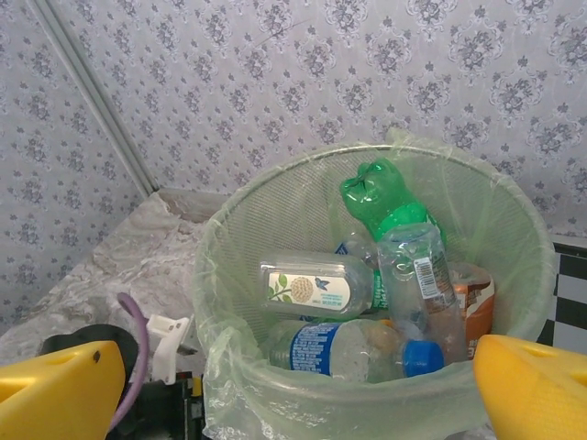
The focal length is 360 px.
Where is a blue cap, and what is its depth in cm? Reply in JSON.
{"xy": [423, 355], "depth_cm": 24.2}
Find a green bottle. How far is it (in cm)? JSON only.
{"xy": [378, 197], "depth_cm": 33.6}
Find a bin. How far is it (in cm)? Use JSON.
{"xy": [290, 208], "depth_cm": 38.5}
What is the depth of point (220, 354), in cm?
21.8
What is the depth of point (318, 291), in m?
0.34
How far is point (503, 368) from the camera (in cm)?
8.2
